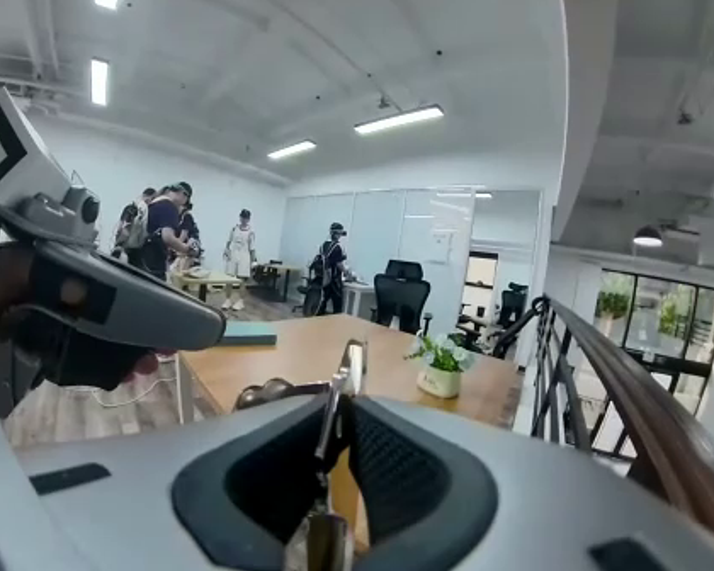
Check which of the point at (x=541, y=204) and the point at (x=204, y=114) is farther from the camera. Answer in a sentence. In this photo, of the point at (x=541, y=204) and the point at (x=204, y=114), the more distant one is the point at (x=204, y=114).
Work out how far the point at (x=226, y=196) is from the camera's viewpoint. Measure in m. Answer in a sentence. Measured from the camera, the point at (x=226, y=196) is 4.82 metres away.
closer to camera: the point at (x=145, y=327) or the point at (x=422, y=113)? Answer in a sentence. The nearer to the camera, of the point at (x=145, y=327) and the point at (x=422, y=113), is the point at (x=145, y=327).
distance camera the point at (x=291, y=313)
Measure in m. Answer in a sentence. The estimated depth of the point at (x=291, y=313) from the camera is 4.15 metres.
Give the 3D distance separating the point at (x=422, y=113) and the point at (x=226, y=196). Measure in m. Answer in a sentence. The estimated distance from the point at (x=226, y=196) to the point at (x=422, y=113) is 4.25 metres.
Distance of the point at (x=391, y=63) from camera < 2 metres? True or false? false
